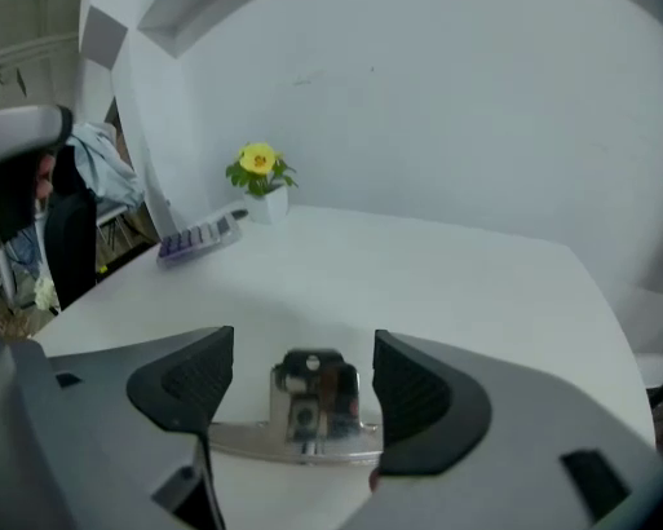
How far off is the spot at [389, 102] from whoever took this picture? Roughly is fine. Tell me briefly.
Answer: 32 cm.
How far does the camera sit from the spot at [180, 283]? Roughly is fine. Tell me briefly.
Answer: Depth: 24 cm.
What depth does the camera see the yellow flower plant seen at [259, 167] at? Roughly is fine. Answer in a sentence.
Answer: I'd say 27 cm.
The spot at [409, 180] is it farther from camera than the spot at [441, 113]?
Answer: yes
